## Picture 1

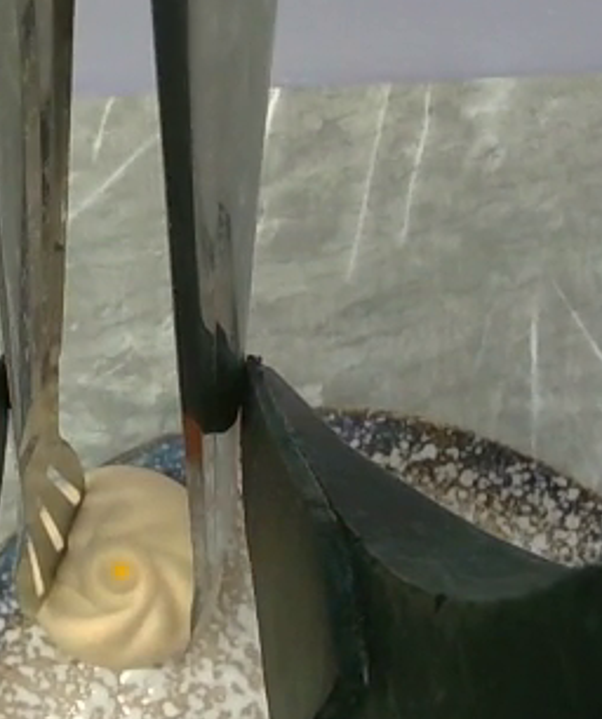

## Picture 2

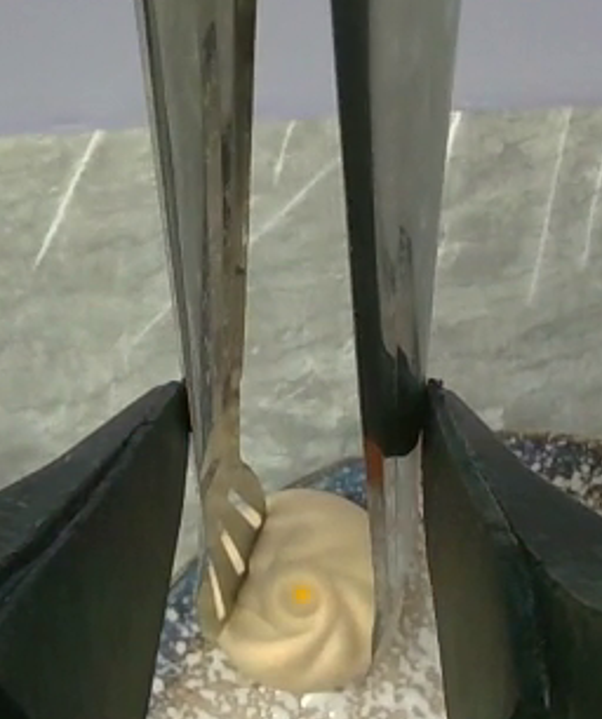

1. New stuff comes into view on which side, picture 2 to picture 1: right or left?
right
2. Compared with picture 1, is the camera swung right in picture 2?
no
